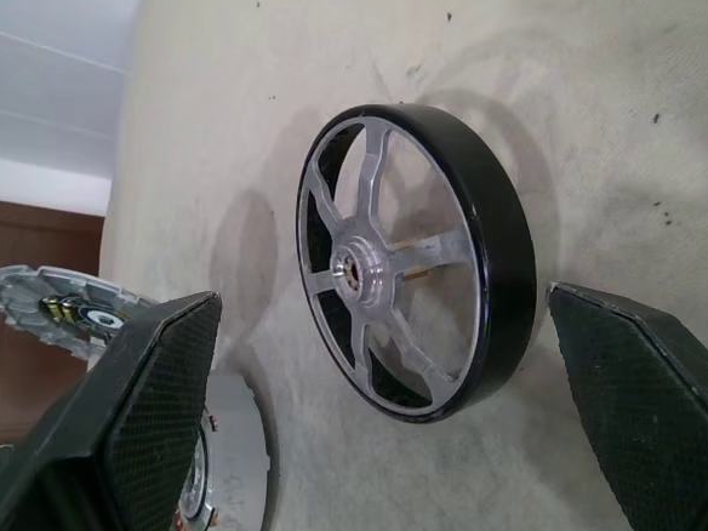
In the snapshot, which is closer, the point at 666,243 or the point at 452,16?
the point at 666,243

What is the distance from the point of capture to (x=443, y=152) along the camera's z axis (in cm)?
9.9

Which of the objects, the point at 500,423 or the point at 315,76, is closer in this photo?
the point at 500,423

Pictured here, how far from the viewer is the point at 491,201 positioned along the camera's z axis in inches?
3.87

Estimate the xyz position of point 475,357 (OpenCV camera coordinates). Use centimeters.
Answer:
(2.5, 1.9, 10.0)

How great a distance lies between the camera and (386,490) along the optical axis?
5.89 inches

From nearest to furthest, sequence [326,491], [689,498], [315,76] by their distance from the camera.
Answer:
[689,498] < [326,491] < [315,76]

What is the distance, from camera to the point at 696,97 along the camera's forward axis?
8.7cm

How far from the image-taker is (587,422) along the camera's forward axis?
0.087 m

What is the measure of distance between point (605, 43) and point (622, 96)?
0.013 m

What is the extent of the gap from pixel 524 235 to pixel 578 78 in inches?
1.49

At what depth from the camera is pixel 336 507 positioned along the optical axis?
6.68 inches

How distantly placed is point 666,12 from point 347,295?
0.310 feet

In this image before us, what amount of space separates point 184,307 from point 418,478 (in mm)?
89

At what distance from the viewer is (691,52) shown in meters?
0.088

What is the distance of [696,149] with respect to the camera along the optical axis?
8.7 centimetres

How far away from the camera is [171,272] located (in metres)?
0.386

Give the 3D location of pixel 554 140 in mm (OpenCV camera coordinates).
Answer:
(46, -29, 110)

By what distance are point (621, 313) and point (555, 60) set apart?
0.065m

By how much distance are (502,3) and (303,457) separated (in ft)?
0.554

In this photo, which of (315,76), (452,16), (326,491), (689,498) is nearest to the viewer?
(689,498)

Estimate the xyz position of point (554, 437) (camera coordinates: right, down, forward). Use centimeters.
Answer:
(4.3, 3.7, 10.5)

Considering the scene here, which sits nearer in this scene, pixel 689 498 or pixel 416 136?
pixel 689 498
